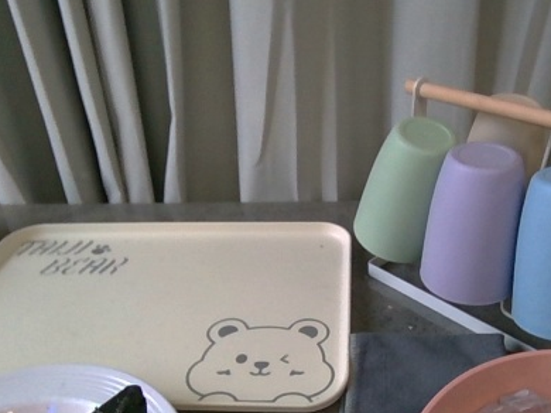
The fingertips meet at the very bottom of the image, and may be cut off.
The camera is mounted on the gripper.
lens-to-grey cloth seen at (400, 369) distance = 17 inches
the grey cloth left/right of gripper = right
